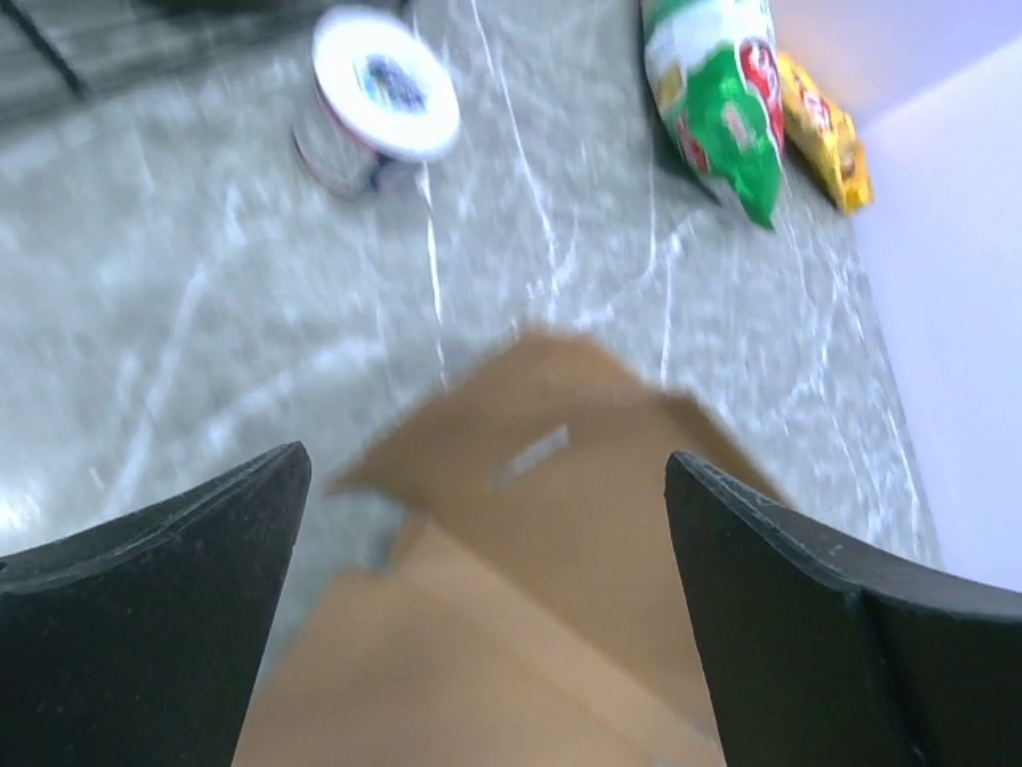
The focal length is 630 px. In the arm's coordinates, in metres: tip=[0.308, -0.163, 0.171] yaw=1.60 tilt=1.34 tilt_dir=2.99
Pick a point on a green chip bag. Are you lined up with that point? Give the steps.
Green chip bag: at (711, 48)
Going straight down, the gripper lands at: (276, 541)
Error right in the picture: about 0.233 m
Error up in the picture: about 0.372 m
Picture right, in the arm's axes = (cos(yaw), sin(yaw)) = (cos(1.60), sin(1.60)) = (-0.029, 1.000)
Picture up, in the arm's axes = (-sin(yaw), cos(yaw)) = (-1.000, -0.029)
Move = error right * picture right + error up * picture up = 0.233 * (-0.029, 1.000) + 0.372 * (-1.000, -0.029) = (-0.379, 0.222) m
New position = tip + move = (0.308, -0.163) + (-0.379, 0.222) = (-0.071, 0.059) m
Distance to move = sqrt((-0.379)^2 + 0.222^2) = 0.439 m
Lined up (within 0.02 m)? 0.439 >= 0.02, so no
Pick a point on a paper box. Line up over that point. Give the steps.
Paper box: at (522, 639)
Going straight down, the gripper lands at: (276, 541)
Error right in the picture: about 0.130 m
Error up in the picture: about -0.037 m
Picture right, in the arm's axes = (cos(yaw), sin(yaw)) = (cos(1.60), sin(1.60)) = (-0.029, 1.000)
Picture up, in the arm's axes = (-sin(yaw), cos(yaw)) = (-1.000, -0.029)
Move = error right * picture right + error up * picture up = 0.130 * (-0.029, 1.000) + (-0.037) * (-1.000, -0.029) = (0.033, 0.131) m
New position = tip + move = (0.308, -0.163) + (0.033, 0.131) = (0.341, -0.032) m
Distance to move = sqrt(0.033^2 + 0.131^2) = 0.135 m
Lined up before moving (within 0.02 m)? 0.135 >= 0.02, so no
